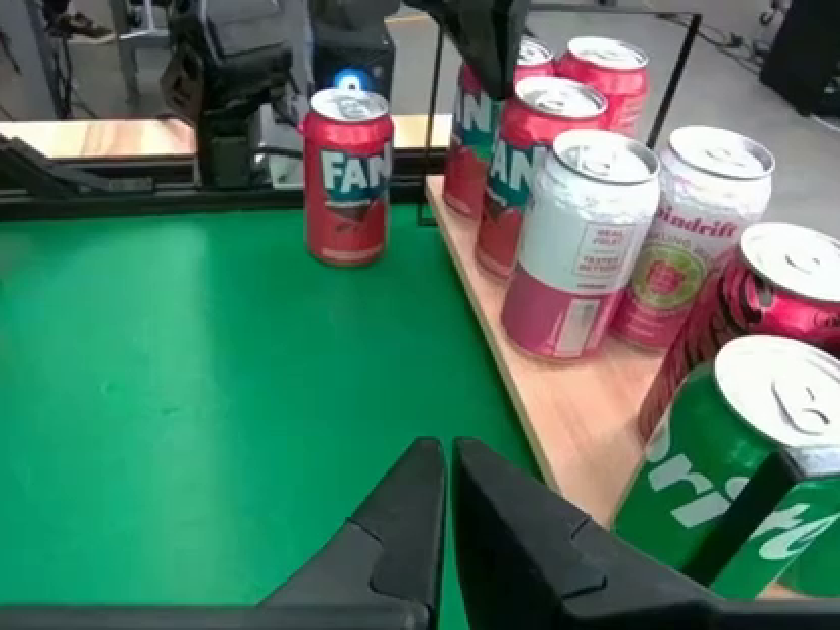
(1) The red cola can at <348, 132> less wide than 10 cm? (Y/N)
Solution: Y
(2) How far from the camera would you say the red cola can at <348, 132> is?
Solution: 44.3 cm or so.
